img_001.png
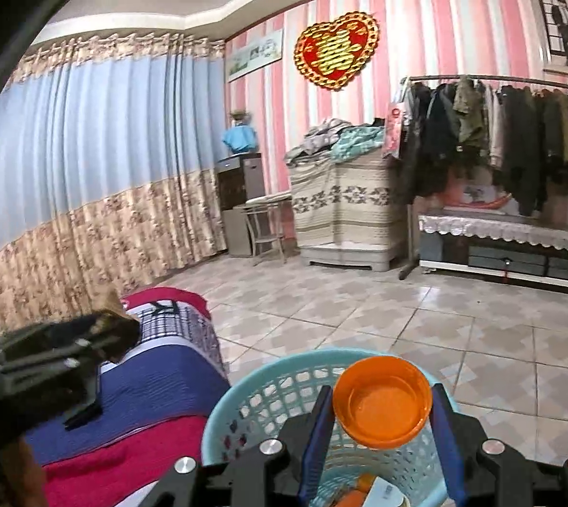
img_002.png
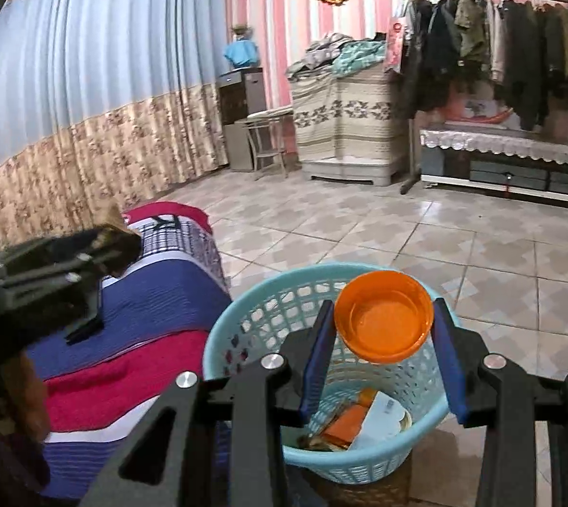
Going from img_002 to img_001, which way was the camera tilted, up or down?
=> up
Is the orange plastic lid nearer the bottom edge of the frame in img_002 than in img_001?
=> no
